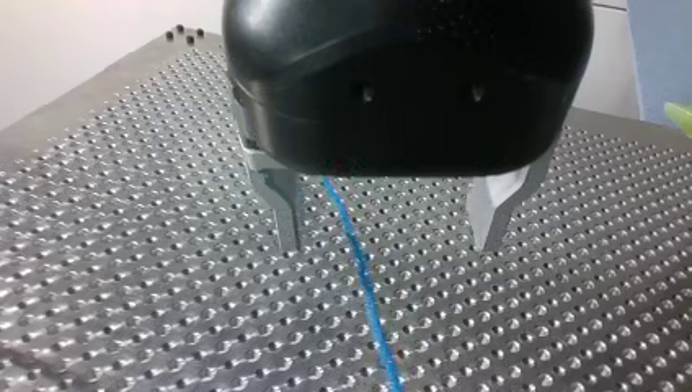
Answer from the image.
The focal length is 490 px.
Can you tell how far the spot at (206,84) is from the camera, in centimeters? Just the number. 58.9
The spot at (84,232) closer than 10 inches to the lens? No
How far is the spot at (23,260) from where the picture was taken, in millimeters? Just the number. 348
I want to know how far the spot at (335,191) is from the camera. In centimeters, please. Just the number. 44.9
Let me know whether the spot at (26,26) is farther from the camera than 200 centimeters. No
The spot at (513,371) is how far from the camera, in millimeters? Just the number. 325
